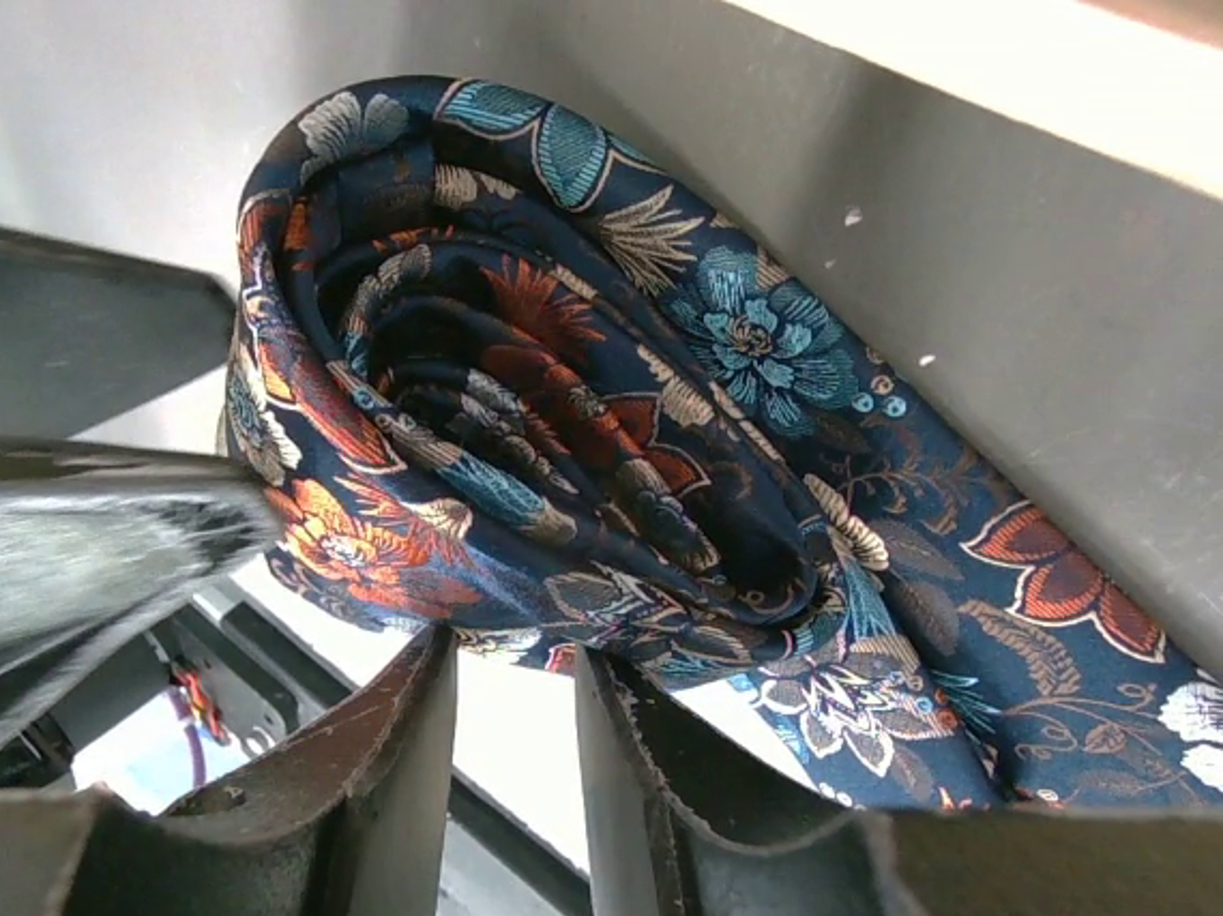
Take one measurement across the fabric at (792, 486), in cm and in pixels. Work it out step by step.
Physical size ≈ 12.6 cm
Endpoints: (242, 285), (1147, 616)
Apparent size = √((1147 - 242)² + (616 - 285)²) = 964 px
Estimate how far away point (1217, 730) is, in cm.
11.0
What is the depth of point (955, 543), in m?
0.119
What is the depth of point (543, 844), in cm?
28.3
